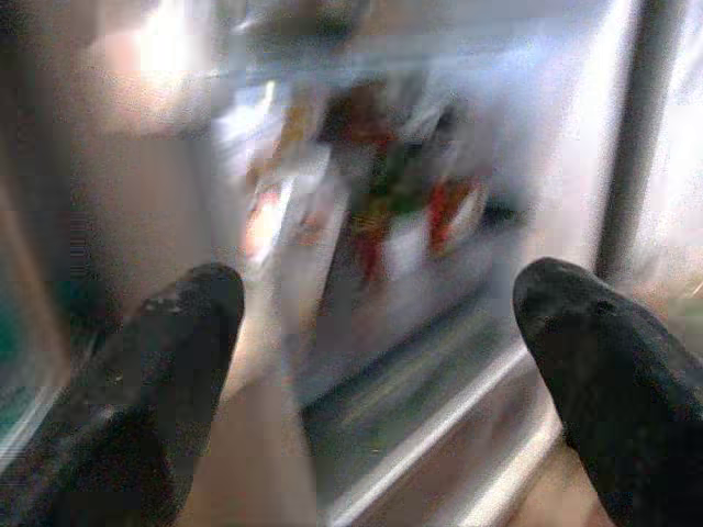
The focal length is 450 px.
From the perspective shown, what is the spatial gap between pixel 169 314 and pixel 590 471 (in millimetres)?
73

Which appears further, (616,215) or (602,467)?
(616,215)

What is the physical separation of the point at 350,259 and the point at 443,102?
253 millimetres

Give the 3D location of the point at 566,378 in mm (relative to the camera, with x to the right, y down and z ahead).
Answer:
(38, 21, 81)

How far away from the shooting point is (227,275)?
0.309ft

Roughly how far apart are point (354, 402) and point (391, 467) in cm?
9.1

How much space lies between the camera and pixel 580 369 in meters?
0.076

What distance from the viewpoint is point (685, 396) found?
0.058 metres

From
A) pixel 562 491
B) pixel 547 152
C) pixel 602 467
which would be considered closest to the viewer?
pixel 602 467

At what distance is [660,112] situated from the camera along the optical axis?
0.488 metres

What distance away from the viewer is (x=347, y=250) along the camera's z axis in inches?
19.69

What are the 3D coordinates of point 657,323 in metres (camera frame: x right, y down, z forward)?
(0.048, 0.010, 0.071)

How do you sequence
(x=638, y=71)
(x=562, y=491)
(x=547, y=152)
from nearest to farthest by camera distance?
(x=638, y=71)
(x=547, y=152)
(x=562, y=491)

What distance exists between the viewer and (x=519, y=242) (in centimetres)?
66.7

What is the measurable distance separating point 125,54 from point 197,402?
0.153 meters

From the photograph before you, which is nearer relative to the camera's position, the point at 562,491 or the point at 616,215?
the point at 616,215

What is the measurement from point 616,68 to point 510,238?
0.255 m

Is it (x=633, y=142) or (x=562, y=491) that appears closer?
(x=633, y=142)

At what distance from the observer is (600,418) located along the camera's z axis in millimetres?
71

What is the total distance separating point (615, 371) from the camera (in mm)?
67

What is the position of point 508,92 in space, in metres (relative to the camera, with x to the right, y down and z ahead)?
(0.205, -0.229, 0.608)

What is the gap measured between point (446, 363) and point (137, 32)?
508 mm

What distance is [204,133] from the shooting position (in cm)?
18.5
